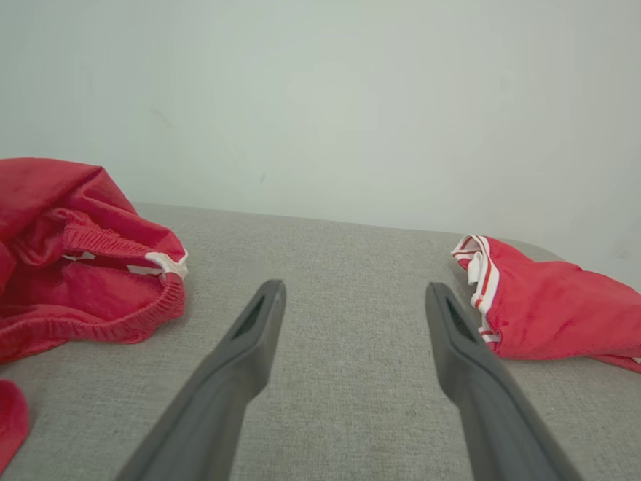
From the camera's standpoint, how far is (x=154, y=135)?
62.5 cm

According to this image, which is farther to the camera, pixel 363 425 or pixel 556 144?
pixel 556 144

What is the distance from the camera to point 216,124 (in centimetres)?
61.0

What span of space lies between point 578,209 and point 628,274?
0.22m

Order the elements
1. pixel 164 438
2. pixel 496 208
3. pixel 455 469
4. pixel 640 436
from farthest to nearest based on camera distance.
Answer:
pixel 496 208, pixel 640 436, pixel 455 469, pixel 164 438

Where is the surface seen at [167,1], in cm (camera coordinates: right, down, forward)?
(-22.4, -35.0, 53.7)

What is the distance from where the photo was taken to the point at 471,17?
1.677 ft

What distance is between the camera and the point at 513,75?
0.54 meters

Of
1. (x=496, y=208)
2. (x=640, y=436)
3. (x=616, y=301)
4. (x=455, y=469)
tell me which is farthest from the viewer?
(x=496, y=208)

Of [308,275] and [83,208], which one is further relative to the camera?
[308,275]

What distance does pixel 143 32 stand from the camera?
0.56 m

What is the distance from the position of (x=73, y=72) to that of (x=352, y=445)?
68.0cm

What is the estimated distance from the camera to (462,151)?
600 mm

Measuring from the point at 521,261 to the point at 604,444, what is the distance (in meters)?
0.17

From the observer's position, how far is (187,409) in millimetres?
70

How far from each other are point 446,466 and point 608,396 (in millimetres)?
151

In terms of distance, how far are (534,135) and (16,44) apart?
0.85m

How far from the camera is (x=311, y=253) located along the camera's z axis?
1.213 ft

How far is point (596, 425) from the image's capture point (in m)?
0.22

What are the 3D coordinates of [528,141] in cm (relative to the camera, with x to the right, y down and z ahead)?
(35.9, -17.2, 58.3)

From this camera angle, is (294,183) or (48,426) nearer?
(48,426)

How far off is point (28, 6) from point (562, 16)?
0.81m

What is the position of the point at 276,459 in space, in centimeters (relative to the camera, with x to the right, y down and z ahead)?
(-2.3, 11.4, 18.9)
